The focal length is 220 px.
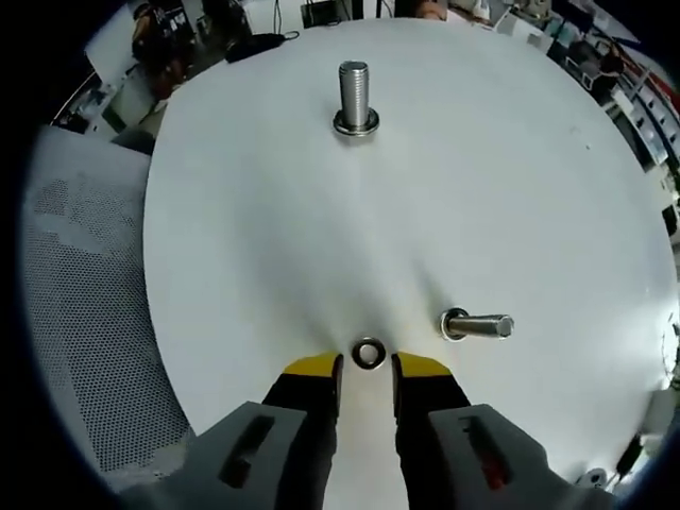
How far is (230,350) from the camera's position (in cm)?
11.8

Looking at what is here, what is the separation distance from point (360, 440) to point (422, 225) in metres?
0.142

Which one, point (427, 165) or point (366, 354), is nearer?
point (366, 354)

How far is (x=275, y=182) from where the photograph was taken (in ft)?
0.490

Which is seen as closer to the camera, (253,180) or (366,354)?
(366,354)

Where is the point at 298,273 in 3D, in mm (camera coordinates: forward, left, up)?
(131, 35, -11)

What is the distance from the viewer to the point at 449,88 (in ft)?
0.604

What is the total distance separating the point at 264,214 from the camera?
14.3 centimetres

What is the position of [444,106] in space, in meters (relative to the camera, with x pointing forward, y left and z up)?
(0.173, -0.086, 0.147)

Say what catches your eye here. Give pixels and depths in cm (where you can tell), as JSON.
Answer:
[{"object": "white table", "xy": [266, 234], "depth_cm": 13.9}, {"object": "large threaded stud", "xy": [354, 94], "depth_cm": 11.5}, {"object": "smaller bolt", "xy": [478, 325], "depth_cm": 8.2}, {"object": "mesh chair", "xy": [85, 351]}, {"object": "small steel washer", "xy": [369, 353], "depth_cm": 11.9}]

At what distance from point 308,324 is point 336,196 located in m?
0.083

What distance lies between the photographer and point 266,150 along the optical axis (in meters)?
0.159

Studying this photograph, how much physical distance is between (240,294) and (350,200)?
9.4cm

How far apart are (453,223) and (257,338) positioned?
145mm

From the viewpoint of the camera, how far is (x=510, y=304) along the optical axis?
12.4 centimetres

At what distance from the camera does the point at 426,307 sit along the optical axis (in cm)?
12.5

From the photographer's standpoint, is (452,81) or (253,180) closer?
(253,180)

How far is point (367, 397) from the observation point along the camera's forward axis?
0.112 metres
